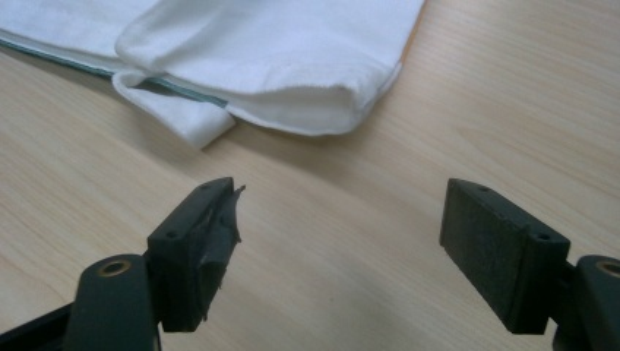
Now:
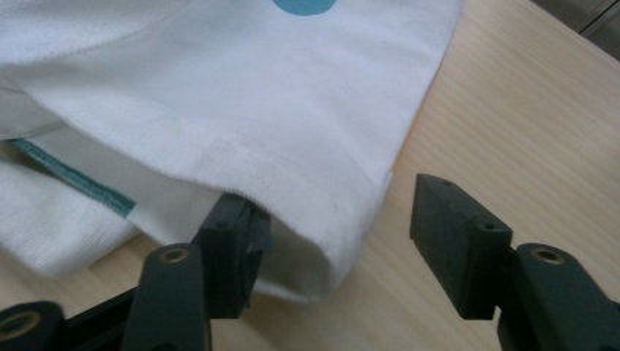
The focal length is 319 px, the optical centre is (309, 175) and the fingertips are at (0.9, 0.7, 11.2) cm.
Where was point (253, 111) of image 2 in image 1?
[290, 47]
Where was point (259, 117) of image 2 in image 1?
[295, 50]
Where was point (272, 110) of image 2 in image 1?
[303, 45]
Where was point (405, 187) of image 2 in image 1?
[414, 84]
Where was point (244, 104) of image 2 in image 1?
[283, 44]
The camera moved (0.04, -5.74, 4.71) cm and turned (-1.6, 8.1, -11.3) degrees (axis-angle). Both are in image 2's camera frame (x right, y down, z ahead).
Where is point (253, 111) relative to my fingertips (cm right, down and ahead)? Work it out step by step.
Match in image 1: (290, 47)
Lens distortion: small
With the camera's turn undone = (290, 47) rotated by (1.6, -8.1, 11.3) degrees = (271, 29)
Parallax in y = 29 - 111 = -82 px
Pixels from centre = 29 - 175 = -146 px
Depth = (focal length * move down - pixels from centre * move ahead) / parallax = (319 * (-5.74) - (-146) * 4.71) / (-82) = (-1831.06 - (-687.66)) / (-82) = -1143.4 / (-82) = 13.9 cm
Right of the camera = (x - centre x) * depth / focal length = (253 - 309) * 13.9 / 319 = -2.4 cm
Down from the camera = (y - centre y) * depth / focal length = (111 - 175) * 13.9 / 319 = -2.8 cm
Offset = (right, down, depth) - fingertips = (-2.4, -2.8, 13.9) - (0.9, 0.7, 11.2) = (-3.3, -3.5, 2.7) cm
Would the fingertips close on that exact spot? no
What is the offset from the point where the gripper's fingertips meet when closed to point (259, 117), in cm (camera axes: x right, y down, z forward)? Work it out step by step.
Match in image 1: (295, 50)
Lens distortion: small
With the camera's turn undone = (295, 50) rotated by (1.6, -8.1, 11.3) degrees = (276, 33)
Parallax in y = 33 - 117 = -84 px
Pixels from centre = 33 - 175 = -142 px
Depth = (focal length * move down - pixels from centre * move ahead) / parallax = (319 * (-5.74) - (-142) * 4.71) / (-84) = (-1831.06 - (-668.82)) / (-84) = -1162.24 / (-84) = 13.8 cm
Right of the camera = (x - centre x) * depth / focal length = (259 - 309) * 13.8 / 319 = -2.2 cm
Down from the camera = (y - centre y) * depth / focal length = (117 - 175) * 13.8 / 319 = -2.5 cm
Offset = (right, down, depth) - fingertips = (-2.2, -2.5, 13.8) - (0.9, 0.7, 11.2) = (-3.1, -3.2, 2.6) cm
Would the fingertips close on that exact spot? no
